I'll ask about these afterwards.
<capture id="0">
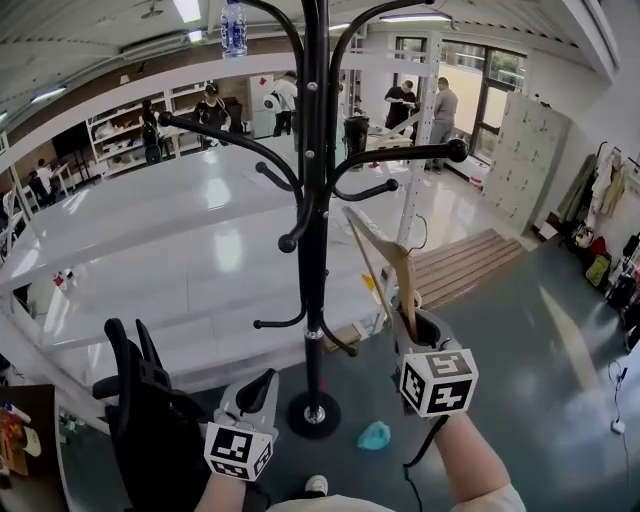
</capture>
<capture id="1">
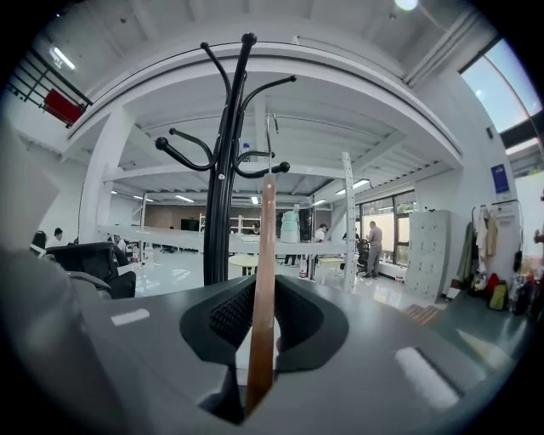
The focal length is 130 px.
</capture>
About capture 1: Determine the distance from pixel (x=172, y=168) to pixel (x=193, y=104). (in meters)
1.19 meters
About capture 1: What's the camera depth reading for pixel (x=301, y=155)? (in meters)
2.29 meters
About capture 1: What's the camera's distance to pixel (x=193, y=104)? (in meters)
1.12 meters
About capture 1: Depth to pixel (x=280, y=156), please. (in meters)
2.38 meters
